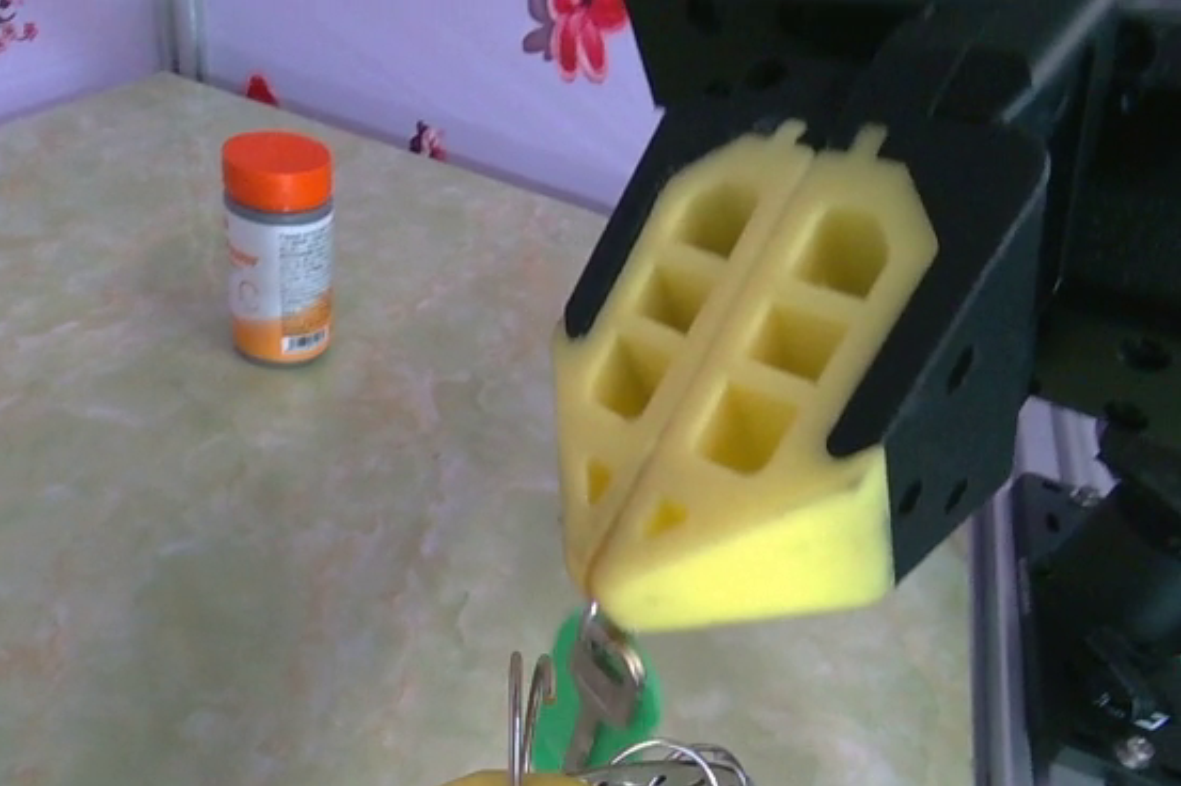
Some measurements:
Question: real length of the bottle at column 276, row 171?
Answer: 11.5 cm, roughly.

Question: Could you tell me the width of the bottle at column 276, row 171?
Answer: I'd put it at 5.0 cm.

